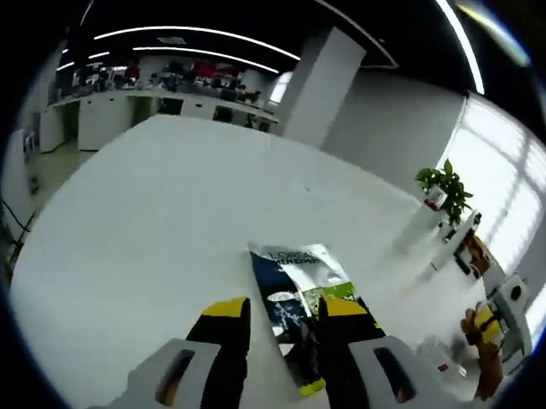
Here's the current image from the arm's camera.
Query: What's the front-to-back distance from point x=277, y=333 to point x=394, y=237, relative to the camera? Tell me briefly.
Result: by 24.8 cm
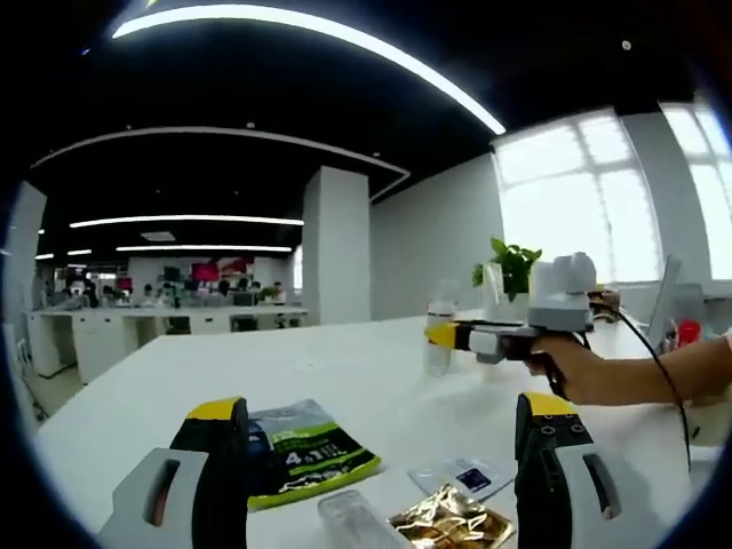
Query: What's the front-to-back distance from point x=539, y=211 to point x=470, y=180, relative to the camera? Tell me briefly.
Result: by 62.8 cm
